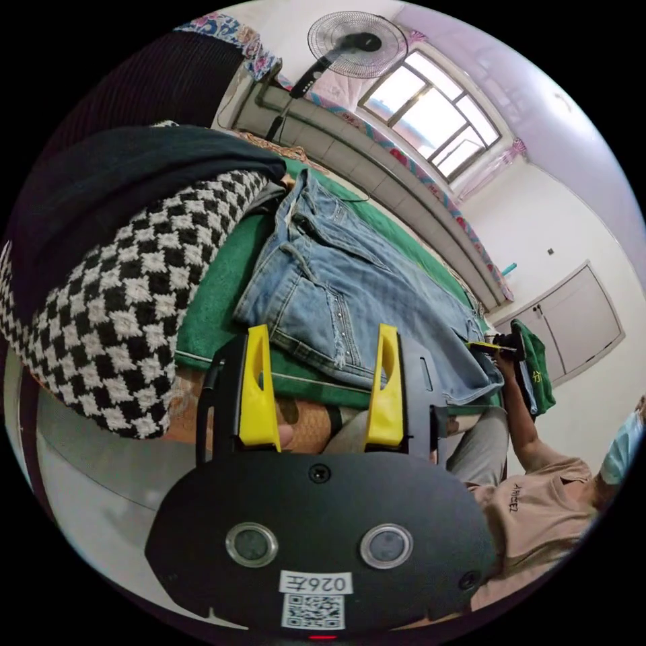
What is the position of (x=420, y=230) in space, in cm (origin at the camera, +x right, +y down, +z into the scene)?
(83.7, -86.5, 142.5)

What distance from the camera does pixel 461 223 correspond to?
1272 millimetres

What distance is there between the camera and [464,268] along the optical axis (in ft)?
5.515

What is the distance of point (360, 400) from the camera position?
268mm

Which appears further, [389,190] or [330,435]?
[389,190]

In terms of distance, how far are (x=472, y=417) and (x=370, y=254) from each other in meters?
0.581

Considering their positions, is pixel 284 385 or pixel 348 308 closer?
pixel 284 385

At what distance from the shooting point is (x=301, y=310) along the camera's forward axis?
23.3cm

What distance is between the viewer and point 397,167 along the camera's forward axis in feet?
3.309

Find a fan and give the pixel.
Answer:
[356, 44]

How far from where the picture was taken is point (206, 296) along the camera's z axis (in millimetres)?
209

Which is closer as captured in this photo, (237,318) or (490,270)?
(237,318)

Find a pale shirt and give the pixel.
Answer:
[531,497]

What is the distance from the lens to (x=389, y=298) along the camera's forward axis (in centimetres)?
40.6

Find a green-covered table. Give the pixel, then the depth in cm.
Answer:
(214, 317), 20.5 cm

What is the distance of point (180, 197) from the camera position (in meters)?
0.130

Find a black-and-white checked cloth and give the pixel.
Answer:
(120,302)

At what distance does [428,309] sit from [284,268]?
1.242ft

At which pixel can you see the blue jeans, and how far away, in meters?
(349, 282), 0.350 meters

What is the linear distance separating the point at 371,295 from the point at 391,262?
182 mm

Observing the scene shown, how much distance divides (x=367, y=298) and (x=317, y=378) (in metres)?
0.194

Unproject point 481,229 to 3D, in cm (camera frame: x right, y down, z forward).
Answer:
(274.6, -174.4, 240.3)
